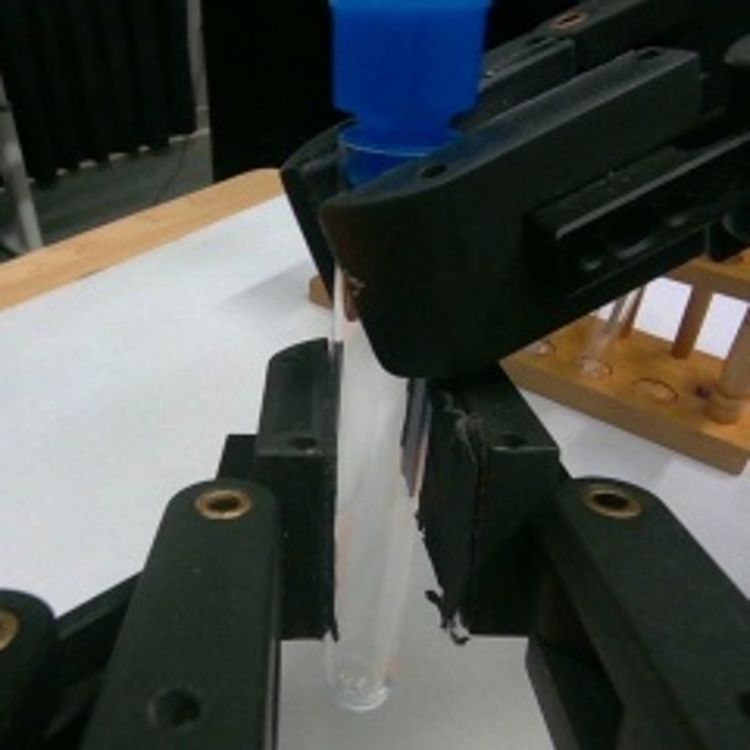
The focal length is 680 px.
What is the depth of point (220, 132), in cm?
148.3
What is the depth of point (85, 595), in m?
0.240
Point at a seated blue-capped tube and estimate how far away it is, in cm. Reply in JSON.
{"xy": [407, 42], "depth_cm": 5.6}
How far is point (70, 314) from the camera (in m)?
0.396
